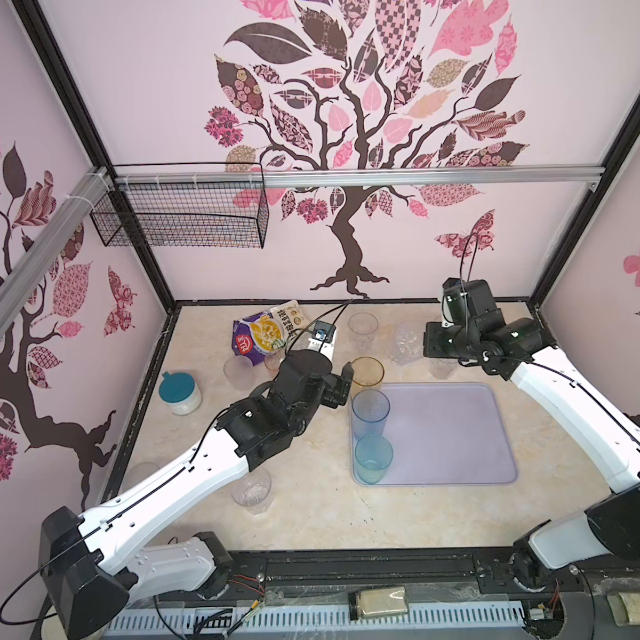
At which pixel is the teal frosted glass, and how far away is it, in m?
(374, 454), 0.888 m
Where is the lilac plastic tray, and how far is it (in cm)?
(450, 436), 92.5 cm
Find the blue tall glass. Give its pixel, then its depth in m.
(370, 406), 0.901 m
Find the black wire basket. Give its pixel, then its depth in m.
(226, 213), 0.812 m
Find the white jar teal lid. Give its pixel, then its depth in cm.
(177, 389), 95.1 cm
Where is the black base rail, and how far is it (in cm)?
(252, 575), 76.1 cm
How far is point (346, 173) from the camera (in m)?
0.949
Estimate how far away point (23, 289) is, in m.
0.651
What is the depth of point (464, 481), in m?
0.875
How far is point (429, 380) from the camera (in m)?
1.069
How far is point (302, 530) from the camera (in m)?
0.816
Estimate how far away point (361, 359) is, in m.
0.915
